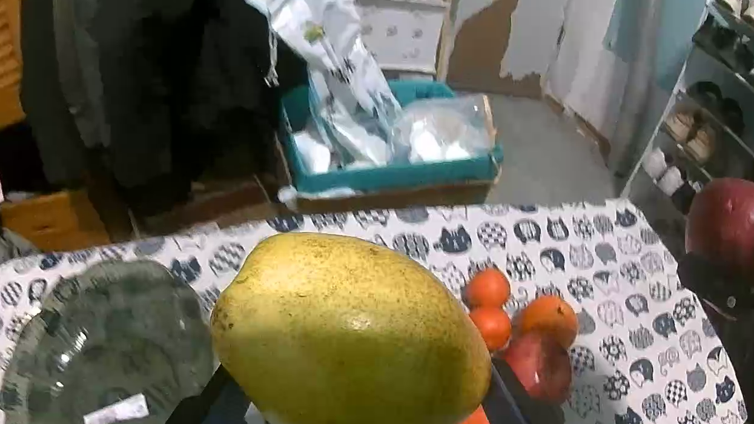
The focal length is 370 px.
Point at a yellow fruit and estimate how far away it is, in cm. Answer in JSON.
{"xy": [350, 346], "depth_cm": 7.9}
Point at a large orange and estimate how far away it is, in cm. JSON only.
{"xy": [548, 313], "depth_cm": 32.0}
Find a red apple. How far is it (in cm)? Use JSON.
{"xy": [538, 360], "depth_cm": 27.3}
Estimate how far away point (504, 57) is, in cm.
151.9
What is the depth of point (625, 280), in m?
0.410
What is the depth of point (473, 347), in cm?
9.3
